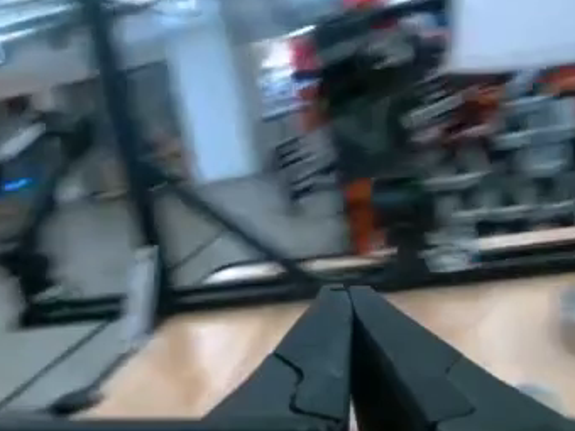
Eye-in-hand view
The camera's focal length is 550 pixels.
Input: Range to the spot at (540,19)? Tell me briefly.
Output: Roughly 0.36 m.
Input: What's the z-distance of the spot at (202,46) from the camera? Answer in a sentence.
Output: I'd say 4.51 m.
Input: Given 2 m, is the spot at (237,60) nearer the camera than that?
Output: nope
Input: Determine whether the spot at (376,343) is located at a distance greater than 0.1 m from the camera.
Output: nope
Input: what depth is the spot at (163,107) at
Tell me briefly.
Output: 4.65 m or so.
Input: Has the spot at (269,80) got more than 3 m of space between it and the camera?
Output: yep
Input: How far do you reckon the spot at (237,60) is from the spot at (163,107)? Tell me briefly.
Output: About 0.75 m apart.
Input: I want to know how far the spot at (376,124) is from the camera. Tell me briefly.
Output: 0.49 m or so.
